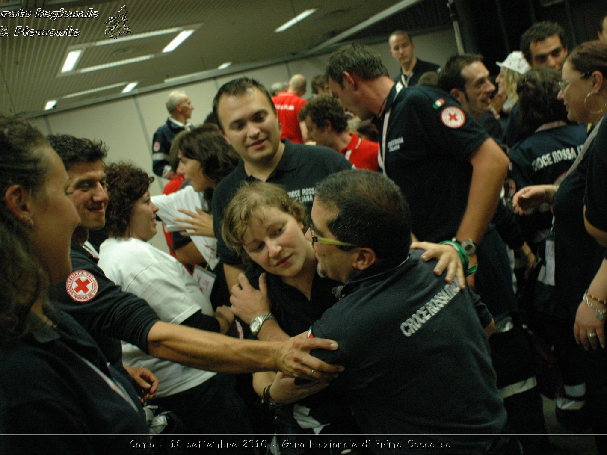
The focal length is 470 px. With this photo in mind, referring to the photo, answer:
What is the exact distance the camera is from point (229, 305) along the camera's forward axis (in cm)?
239

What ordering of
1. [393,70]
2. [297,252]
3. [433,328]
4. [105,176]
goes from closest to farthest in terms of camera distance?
[433,328]
[297,252]
[105,176]
[393,70]

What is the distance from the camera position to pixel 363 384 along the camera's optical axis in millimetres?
1319

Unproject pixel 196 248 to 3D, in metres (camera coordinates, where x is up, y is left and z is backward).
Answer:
(-0.12, 0.64, -2.76)

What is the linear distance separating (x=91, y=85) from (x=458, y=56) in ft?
6.03

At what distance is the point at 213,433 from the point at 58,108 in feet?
4.92

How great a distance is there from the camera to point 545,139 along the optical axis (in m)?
2.56

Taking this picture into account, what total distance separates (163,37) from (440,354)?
5.05ft

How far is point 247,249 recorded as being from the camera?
171 centimetres

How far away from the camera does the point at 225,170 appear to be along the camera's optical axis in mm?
2614

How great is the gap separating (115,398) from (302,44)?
1721 millimetres

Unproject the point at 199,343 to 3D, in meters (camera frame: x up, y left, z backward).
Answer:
(-0.37, 0.33, -1.49)

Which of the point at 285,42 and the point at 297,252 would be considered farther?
the point at 285,42

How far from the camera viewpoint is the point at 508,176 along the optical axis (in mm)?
2755

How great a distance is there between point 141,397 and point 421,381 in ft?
3.69

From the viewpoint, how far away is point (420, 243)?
5.58ft

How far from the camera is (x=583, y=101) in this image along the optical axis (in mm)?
1988

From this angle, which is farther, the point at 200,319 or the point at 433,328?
the point at 200,319

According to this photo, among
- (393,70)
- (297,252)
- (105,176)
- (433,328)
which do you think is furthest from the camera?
(393,70)

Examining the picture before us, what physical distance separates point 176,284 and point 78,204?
50 centimetres

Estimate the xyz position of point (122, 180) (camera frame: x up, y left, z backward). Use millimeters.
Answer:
(217, 842, -2138)

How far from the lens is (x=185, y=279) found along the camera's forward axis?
2125mm
